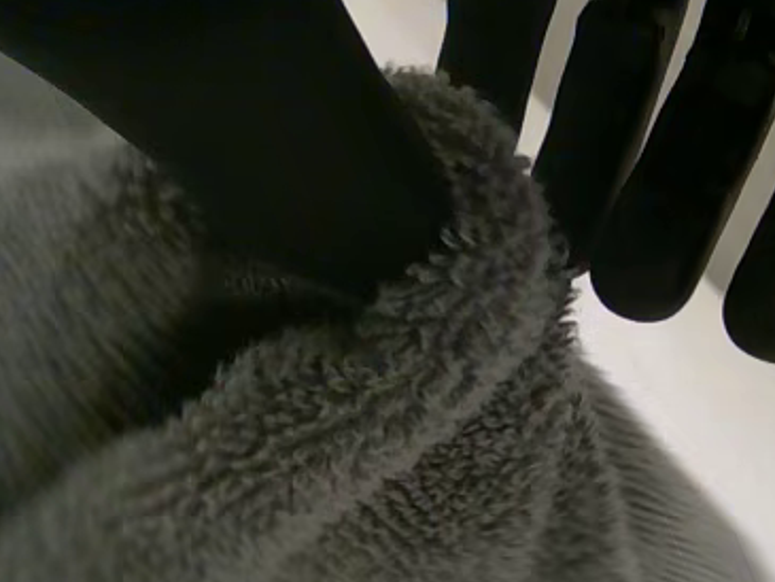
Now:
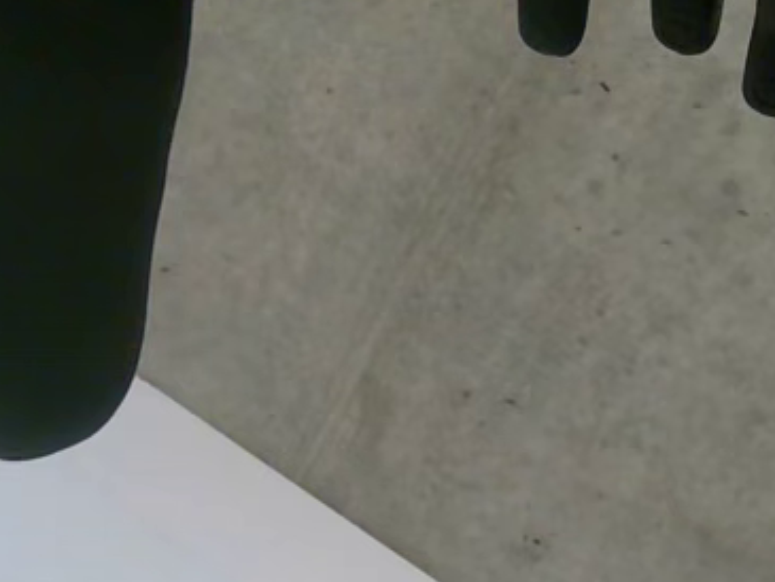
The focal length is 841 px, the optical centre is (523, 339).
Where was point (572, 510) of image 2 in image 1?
out of view
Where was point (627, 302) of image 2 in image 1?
out of view
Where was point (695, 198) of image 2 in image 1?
out of view
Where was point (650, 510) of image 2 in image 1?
out of view
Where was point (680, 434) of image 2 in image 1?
out of view
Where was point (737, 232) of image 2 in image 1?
out of view
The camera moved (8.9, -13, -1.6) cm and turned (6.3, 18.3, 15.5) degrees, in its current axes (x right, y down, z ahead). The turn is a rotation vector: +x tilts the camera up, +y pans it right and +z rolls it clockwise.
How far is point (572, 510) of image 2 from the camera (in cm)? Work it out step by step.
Match in image 1: out of view, so can't triangulate
Depth ~ 68.9 cm
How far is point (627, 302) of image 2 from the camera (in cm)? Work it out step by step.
Match in image 1: out of view, so can't triangulate
Depth ~ 66.7 cm
